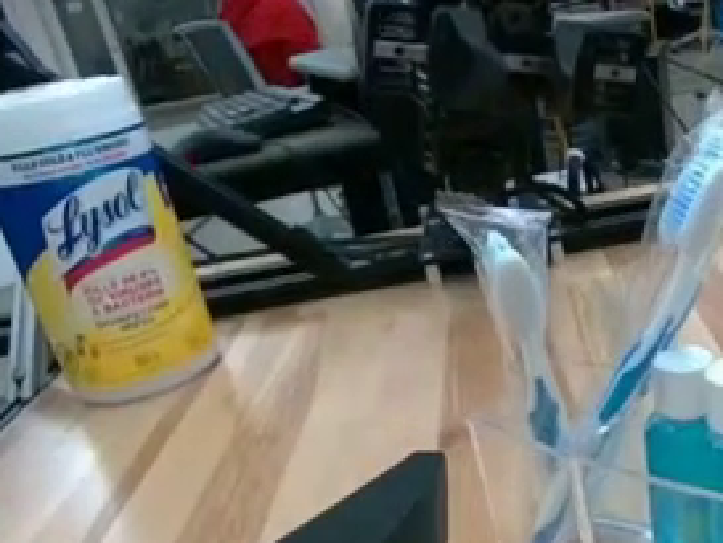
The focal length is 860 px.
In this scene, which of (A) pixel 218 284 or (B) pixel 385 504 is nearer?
(B) pixel 385 504

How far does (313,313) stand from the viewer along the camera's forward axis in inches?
29.24

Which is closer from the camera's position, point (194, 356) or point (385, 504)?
point (385, 504)

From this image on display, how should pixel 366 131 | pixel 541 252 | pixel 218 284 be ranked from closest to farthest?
pixel 541 252 < pixel 218 284 < pixel 366 131

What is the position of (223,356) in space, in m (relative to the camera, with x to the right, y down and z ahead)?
(-0.102, 0.066, 0.697)

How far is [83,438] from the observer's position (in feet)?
2.00

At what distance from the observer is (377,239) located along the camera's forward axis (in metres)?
0.83

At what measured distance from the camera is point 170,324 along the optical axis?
0.65 m

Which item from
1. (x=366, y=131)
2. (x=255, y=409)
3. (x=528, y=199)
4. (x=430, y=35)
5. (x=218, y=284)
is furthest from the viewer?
(x=366, y=131)

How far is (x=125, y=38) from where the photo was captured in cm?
569.9

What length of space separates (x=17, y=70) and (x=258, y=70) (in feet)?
9.18

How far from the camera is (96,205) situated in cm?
61.3

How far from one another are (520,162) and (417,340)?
195mm

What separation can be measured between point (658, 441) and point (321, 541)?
9.71 inches

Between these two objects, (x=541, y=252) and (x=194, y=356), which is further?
(x=194, y=356)

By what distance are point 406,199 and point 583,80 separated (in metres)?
0.68

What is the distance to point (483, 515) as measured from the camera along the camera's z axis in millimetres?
402

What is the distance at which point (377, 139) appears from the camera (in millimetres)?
1202

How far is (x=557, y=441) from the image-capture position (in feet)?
0.99

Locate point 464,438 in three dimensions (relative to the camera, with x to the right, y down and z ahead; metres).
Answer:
(0.058, 0.093, 0.476)

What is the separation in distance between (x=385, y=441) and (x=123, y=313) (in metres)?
0.23

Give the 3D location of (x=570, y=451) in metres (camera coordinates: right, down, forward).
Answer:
(0.076, 0.066, 0.303)

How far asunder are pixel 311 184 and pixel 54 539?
75.1cm
